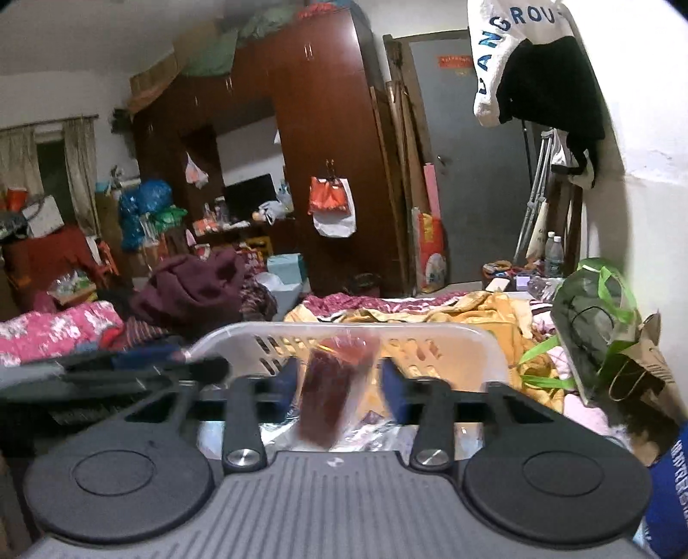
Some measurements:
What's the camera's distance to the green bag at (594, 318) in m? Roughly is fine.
0.7
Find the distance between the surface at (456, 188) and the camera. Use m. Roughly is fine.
2.3
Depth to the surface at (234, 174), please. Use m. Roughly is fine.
3.2
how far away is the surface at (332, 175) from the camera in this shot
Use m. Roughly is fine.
2.3
